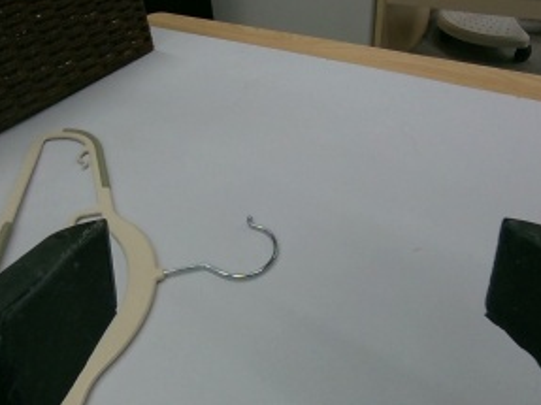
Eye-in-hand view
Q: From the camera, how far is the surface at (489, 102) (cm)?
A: about 37.8 cm
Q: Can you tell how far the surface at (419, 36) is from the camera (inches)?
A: about 72.0 in
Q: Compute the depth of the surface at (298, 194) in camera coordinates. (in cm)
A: about 31.0 cm
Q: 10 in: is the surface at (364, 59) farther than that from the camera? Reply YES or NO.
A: YES
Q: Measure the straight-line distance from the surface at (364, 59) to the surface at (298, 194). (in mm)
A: about 279 mm
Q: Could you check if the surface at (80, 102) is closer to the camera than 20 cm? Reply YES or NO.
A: NO
